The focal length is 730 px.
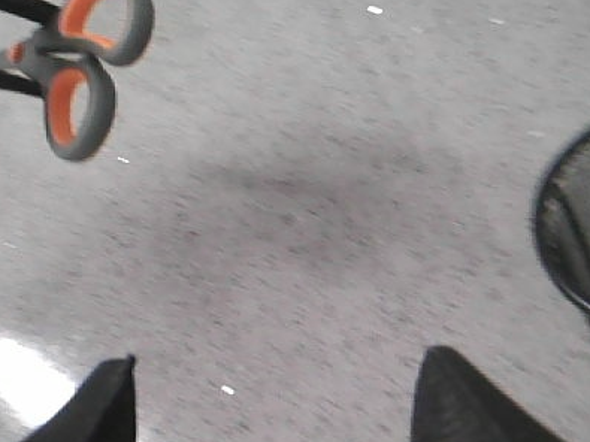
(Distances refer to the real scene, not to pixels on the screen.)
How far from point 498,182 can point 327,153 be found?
115 millimetres

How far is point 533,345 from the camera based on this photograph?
332 mm

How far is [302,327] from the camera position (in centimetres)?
39.9

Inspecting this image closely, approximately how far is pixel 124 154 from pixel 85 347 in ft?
0.540

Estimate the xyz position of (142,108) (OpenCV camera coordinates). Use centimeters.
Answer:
(-12.4, -9.2, 59.2)

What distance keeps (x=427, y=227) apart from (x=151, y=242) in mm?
199

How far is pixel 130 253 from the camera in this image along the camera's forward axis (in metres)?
0.502

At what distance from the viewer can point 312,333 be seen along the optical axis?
394mm

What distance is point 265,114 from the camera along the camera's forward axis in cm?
51.4

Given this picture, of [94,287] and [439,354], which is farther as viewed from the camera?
[94,287]

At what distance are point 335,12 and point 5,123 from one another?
13.65 inches

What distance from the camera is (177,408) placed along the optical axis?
1.349 feet

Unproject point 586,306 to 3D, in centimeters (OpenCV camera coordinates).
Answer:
(9.1, 2.7, 23.3)

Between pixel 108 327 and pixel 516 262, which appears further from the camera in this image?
pixel 108 327

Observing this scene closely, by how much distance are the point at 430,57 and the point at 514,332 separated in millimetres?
198

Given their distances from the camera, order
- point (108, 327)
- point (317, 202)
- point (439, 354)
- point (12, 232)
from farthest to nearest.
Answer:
point (12, 232) > point (108, 327) > point (317, 202) > point (439, 354)

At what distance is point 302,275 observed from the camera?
0.418 metres

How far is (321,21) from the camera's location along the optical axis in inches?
21.21

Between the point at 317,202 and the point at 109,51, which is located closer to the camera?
the point at 109,51

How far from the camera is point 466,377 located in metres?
0.101

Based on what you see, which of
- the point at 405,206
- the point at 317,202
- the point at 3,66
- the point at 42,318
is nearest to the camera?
the point at 3,66

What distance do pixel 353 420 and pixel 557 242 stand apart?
13.3 centimetres

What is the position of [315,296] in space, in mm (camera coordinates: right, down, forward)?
(12, 42, 406)
